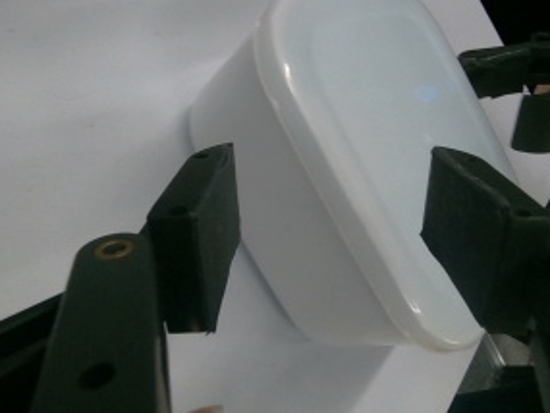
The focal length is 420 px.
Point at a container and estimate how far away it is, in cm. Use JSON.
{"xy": [359, 103], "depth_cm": 12.5}
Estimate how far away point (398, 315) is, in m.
0.116
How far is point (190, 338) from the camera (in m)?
0.135
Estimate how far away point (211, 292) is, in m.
0.081
